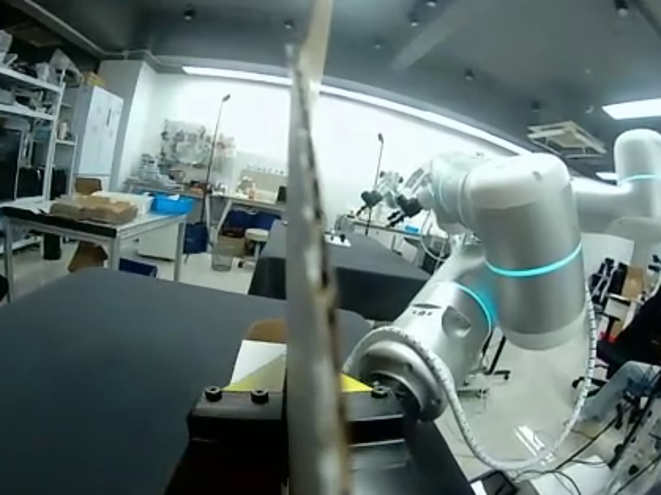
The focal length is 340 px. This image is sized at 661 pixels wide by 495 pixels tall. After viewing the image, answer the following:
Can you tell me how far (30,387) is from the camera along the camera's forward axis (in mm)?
238

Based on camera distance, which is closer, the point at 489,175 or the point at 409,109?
the point at 489,175

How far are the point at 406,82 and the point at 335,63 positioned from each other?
1100mm

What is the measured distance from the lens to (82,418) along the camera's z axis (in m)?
0.239

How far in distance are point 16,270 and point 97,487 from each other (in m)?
3.068

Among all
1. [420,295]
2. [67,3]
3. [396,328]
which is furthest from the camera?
[67,3]

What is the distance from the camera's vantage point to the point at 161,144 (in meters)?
4.376

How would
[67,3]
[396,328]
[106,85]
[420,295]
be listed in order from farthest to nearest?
[106,85] > [67,3] > [420,295] > [396,328]

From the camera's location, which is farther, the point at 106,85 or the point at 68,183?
the point at 106,85

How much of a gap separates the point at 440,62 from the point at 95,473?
539.7cm

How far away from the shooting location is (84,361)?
0.330 m

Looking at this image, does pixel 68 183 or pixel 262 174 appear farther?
pixel 262 174

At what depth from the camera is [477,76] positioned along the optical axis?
4377 millimetres

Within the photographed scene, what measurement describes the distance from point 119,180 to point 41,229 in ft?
10.694

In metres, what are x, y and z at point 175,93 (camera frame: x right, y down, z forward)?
(-2.329, -2.390, 4.312)

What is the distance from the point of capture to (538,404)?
1756 mm

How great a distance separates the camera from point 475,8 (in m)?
2.210

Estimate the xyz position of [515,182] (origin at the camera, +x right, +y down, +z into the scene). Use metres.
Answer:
(0.176, -0.060, 0.275)

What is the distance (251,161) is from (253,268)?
69.57 inches

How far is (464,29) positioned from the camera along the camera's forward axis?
3.160 m

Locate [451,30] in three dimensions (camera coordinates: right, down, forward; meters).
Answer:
(1.323, -2.220, 2.739)

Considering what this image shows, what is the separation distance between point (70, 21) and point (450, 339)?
4.573 metres

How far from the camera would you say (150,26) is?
11.788 feet
